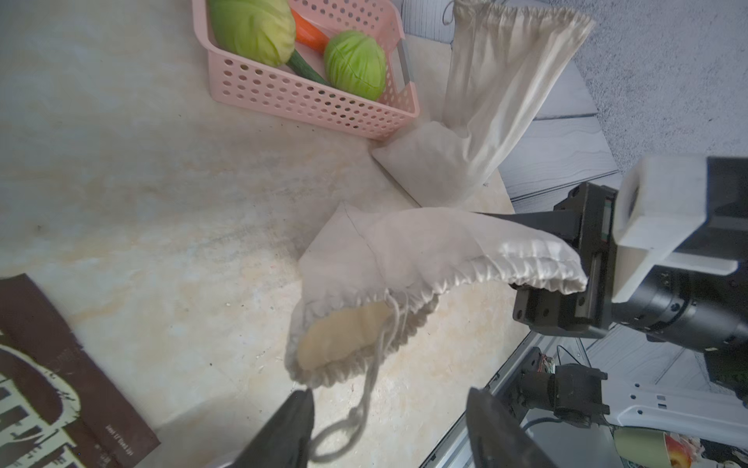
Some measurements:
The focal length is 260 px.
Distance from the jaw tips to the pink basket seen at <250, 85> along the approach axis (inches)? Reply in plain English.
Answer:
Projected onto the approach axis, the distance from the fingertips to the pink basket seen at <250, 85> comes to 11.1 inches.
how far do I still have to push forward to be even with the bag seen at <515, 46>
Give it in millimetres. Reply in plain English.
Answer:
For the fingertips to be even with the bag seen at <515, 46>, the arm must advance 332 millimetres.
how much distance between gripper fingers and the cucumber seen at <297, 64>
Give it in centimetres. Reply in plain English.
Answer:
The distance from the fingertips to the cucumber seen at <297, 64> is 42.1 centimetres.
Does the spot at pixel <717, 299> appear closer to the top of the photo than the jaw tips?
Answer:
Yep.
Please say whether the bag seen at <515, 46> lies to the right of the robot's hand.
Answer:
Yep
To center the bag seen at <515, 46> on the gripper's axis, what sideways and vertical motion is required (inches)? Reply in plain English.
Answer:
To center the bag seen at <515, 46> on the tool axis, the gripper moves 6.5 inches to the right and 5.9 inches up.
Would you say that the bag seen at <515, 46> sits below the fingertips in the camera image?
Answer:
Nope.
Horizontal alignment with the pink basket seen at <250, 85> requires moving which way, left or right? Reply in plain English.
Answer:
In this image, the pink basket seen at <250, 85> sits on the gripper's left.
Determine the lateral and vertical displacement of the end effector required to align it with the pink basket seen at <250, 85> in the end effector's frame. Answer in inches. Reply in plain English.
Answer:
The alignment correction needed for the pink basket seen at <250, 85> in the gripper frame is 5.9 inches to the left and 4.3 inches up.
